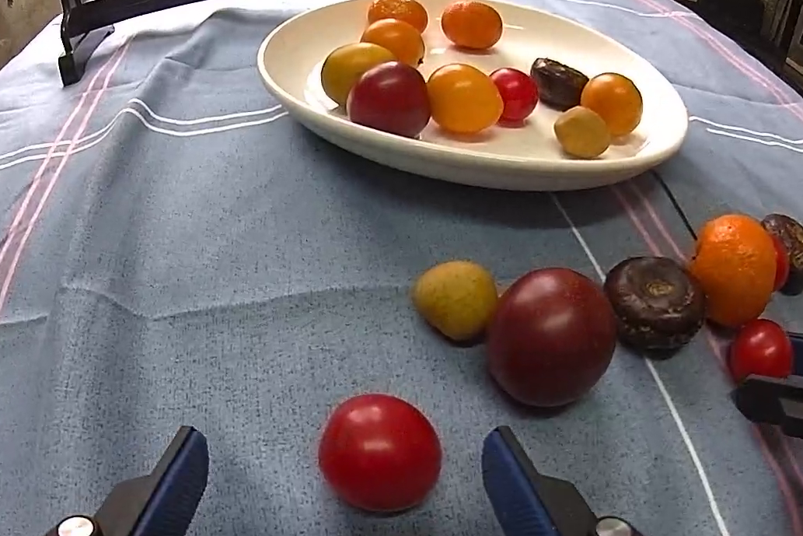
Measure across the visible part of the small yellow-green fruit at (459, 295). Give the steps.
Actual span ≈ 2.5 cm
Edges: (430, 325), (485, 270)
Apparent span = √((485 - 430)² + (325 - 270)²) = 78 px
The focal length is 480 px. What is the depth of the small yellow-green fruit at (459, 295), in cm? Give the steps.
Depth = focal length × actual span / apparent span = 480 × 2.5 / 78 = 15.4 cm
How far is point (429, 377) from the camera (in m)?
0.150
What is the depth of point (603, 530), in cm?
7.1
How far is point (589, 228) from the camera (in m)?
0.193
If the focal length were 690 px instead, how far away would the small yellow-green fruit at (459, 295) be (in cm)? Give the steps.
Depth = focal length × actual span / apparent span = 690 × 2.5 / 78 = 22.1 cm
